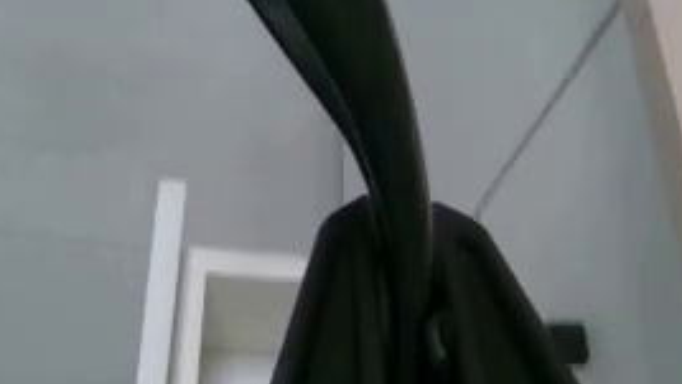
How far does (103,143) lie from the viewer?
116.8 centimetres

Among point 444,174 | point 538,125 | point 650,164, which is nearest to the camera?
point 650,164

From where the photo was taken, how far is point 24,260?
1.06m

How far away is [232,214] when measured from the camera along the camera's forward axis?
3.695 feet

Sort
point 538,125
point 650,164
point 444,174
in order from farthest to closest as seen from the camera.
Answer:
point 444,174, point 538,125, point 650,164

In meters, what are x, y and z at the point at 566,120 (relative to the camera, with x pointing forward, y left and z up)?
(0.468, -0.127, 0.039)

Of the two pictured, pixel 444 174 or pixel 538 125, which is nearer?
pixel 538 125

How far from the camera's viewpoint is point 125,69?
1239 mm

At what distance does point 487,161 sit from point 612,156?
0.19 m

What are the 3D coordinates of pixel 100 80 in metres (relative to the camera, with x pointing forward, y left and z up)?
(1.226, 0.357, 0.162)

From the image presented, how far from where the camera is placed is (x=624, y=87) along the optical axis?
401mm

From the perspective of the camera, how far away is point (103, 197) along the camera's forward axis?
1122 mm

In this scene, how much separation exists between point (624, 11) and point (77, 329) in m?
0.83

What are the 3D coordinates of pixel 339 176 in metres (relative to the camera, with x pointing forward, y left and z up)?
(1.190, 0.004, 0.019)

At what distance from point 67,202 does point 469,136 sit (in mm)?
665

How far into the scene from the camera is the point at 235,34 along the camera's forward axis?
129.7 centimetres

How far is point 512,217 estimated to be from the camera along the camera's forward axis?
0.53 m

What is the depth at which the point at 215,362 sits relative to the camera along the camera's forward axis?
2.188 ft

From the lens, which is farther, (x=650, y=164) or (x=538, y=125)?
(x=538, y=125)

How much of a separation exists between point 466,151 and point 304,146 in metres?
0.58

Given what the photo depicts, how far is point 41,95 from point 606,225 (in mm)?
992

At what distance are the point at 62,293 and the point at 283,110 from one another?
1.350ft
